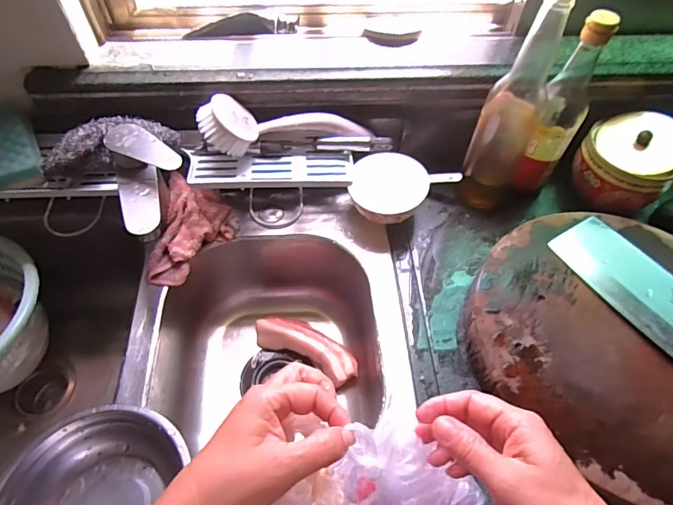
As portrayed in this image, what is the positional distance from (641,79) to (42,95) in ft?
2.54

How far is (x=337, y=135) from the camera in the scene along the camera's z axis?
58.1 cm

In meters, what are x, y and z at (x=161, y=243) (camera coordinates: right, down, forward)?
(-0.224, -0.012, 0.561)

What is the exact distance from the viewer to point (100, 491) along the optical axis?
0.42 m

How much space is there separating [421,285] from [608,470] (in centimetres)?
26.3

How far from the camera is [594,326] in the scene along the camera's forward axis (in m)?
0.48

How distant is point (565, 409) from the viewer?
16.94 inches

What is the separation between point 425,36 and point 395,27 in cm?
4.8

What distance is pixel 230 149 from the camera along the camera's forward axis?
0.54 m

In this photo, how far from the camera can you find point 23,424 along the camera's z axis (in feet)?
2.07

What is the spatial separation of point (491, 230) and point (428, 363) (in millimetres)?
227

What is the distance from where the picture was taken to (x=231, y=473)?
0.25 metres

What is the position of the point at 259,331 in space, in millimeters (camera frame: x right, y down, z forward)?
(-115, 118, 652)

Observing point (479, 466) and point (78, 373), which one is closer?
point (479, 466)

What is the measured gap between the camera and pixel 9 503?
0.38m

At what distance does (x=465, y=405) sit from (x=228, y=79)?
0.46 metres

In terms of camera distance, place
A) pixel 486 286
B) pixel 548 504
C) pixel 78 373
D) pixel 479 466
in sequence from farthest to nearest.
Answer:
pixel 78 373, pixel 486 286, pixel 479 466, pixel 548 504

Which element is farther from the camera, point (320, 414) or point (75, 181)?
point (75, 181)

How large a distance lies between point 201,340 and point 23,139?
343 millimetres

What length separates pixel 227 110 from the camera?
534 mm

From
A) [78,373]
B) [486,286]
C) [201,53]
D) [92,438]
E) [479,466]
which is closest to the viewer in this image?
[479,466]

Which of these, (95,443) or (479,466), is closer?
(479,466)

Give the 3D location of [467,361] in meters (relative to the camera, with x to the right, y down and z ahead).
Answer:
(0.150, 0.125, 0.500)
